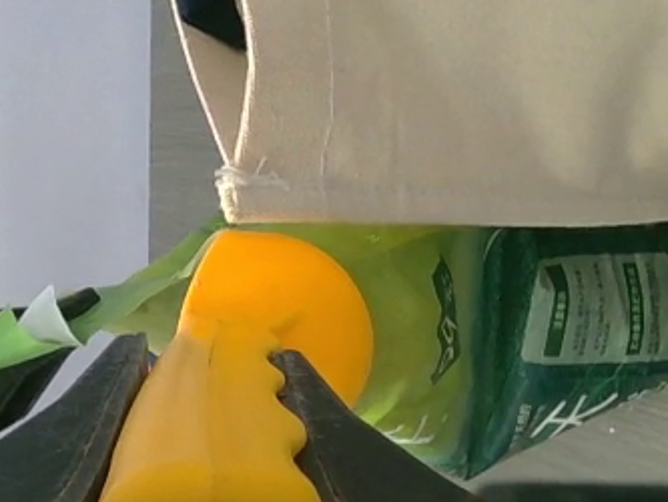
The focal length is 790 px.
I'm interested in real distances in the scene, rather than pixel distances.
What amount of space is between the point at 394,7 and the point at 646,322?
19.1 centimetres

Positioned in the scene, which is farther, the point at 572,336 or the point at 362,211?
the point at 572,336

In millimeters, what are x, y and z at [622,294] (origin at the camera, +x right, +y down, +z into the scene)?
(116, 18, 337)

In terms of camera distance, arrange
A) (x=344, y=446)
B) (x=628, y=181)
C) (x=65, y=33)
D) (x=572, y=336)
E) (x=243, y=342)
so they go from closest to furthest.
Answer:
(x=344, y=446) < (x=243, y=342) < (x=628, y=181) < (x=572, y=336) < (x=65, y=33)

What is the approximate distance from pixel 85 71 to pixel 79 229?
0.613ft

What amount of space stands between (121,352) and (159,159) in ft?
2.486

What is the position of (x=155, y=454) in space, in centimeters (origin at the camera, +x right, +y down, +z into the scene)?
(-1.9, 2.1, 8.0)

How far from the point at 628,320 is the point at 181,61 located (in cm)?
58.9

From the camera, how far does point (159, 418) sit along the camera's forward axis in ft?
0.310

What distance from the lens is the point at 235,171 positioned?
192mm

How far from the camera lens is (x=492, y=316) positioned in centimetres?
31.9

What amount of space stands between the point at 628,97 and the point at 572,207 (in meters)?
0.040

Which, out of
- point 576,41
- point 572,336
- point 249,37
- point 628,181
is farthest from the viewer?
point 572,336

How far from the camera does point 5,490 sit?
0.239 feet

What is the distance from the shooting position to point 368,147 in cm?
21.7

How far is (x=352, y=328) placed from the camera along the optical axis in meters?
0.193

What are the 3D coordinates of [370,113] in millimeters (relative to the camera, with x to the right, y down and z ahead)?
(9, -37, 217)

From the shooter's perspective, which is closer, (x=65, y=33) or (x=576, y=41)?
(x=576, y=41)

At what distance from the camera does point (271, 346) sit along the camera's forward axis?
14.8 cm

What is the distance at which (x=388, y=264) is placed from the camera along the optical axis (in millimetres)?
236

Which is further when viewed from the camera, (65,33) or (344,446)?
(65,33)

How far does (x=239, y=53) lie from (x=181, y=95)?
0.617 meters

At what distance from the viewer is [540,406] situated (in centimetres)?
33.0
